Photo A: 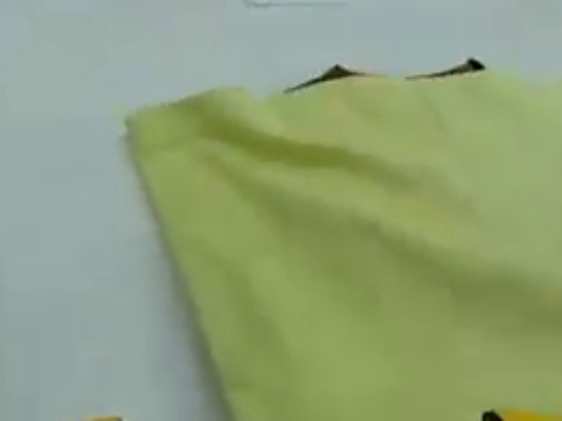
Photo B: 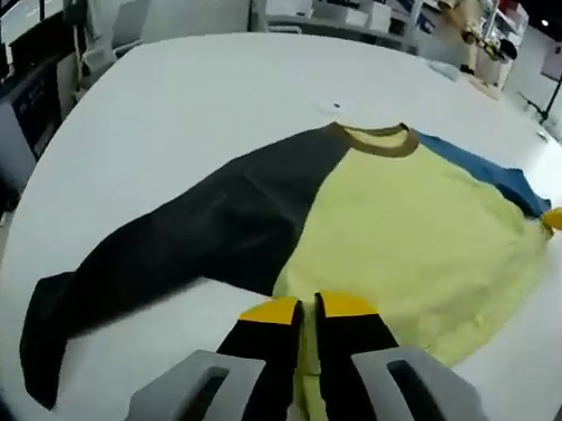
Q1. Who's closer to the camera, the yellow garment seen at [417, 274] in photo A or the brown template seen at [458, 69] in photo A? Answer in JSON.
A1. {"estimate": "yellow garment"}

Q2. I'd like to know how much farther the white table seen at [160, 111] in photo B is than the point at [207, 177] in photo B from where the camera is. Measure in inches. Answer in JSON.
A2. {"estimate_in": 3.2}

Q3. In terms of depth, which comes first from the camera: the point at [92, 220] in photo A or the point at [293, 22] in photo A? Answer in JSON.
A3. {"estimate": "point at [92, 220] in photo A"}

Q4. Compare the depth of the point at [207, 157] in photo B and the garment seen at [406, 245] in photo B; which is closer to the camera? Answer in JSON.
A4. {"estimate": "garment seen at [406, 245] in photo B"}

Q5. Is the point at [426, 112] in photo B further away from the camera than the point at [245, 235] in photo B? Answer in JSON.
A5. {"estimate": true}

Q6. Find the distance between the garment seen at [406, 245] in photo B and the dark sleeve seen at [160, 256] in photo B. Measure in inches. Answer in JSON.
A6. {"estimate_in": 7.8}

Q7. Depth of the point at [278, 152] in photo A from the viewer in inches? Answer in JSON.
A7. {"estimate_in": 8.1}

